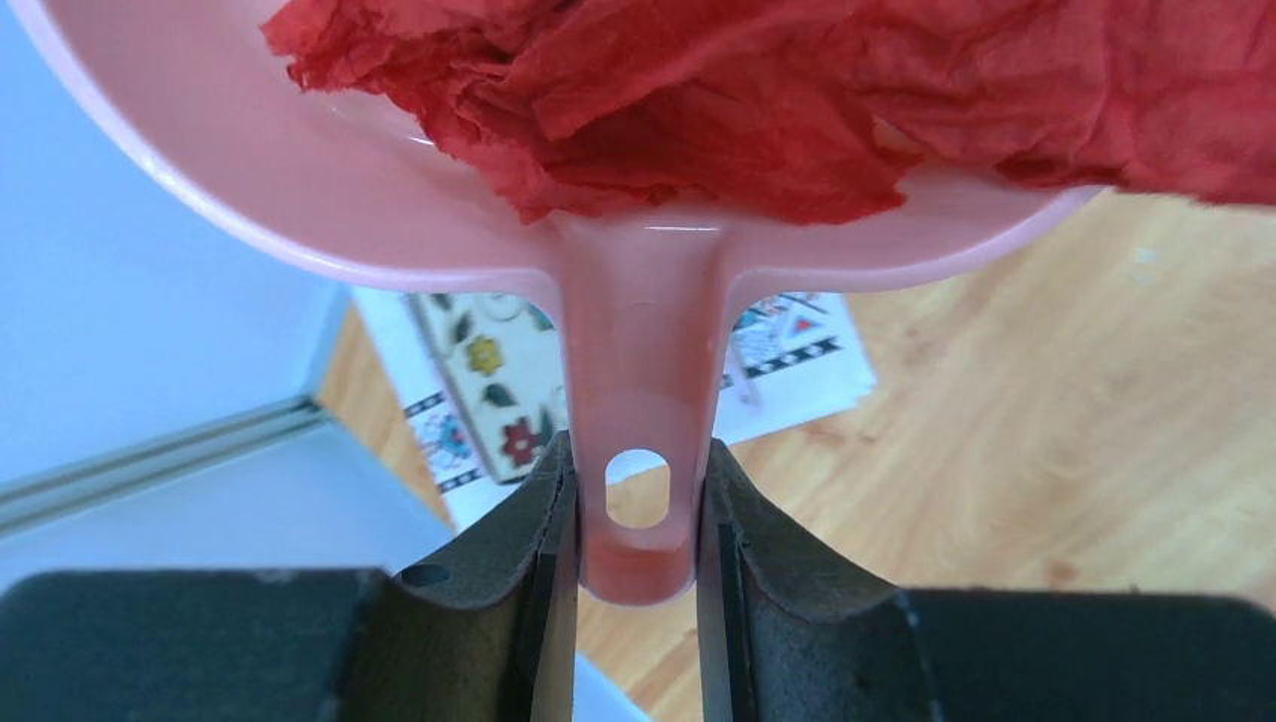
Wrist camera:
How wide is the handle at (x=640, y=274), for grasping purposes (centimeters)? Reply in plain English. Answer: For the handle at (x=640, y=274), the width is 2.6 centimeters.
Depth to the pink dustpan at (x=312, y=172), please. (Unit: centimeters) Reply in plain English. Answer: Measured from the camera, the pink dustpan at (x=312, y=172) is 10.5 centimeters away.
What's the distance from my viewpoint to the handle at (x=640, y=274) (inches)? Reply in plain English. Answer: In camera coordinates, the handle at (x=640, y=274) has a depth of 4.2 inches.
